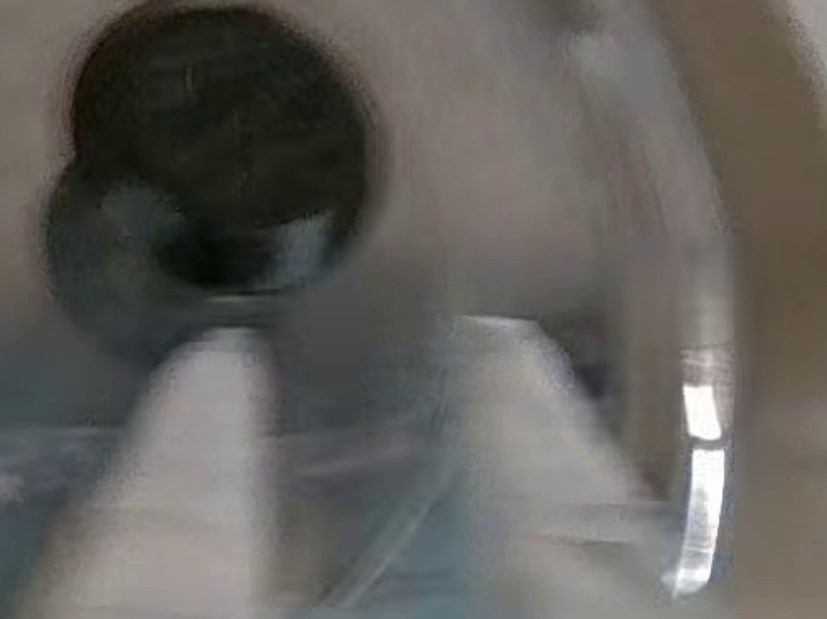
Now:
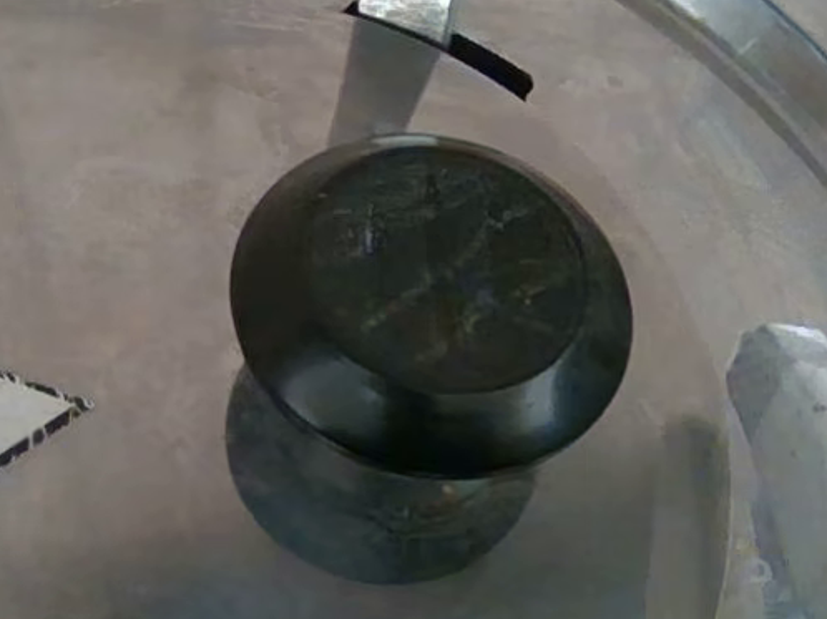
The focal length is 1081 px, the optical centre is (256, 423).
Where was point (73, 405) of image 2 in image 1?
out of view
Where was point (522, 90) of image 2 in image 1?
out of view
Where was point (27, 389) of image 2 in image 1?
out of view
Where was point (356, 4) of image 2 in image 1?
out of view
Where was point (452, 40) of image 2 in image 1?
out of view
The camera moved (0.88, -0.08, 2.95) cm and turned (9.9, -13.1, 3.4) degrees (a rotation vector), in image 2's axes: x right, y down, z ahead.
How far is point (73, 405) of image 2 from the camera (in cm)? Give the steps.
Same point in image 1: out of view, so can't triangulate
Estimated depth ≈ 11.7 cm
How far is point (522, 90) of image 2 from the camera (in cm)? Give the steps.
Same point in image 1: out of view, so can't triangulate
Estimated depth ≈ 17.4 cm
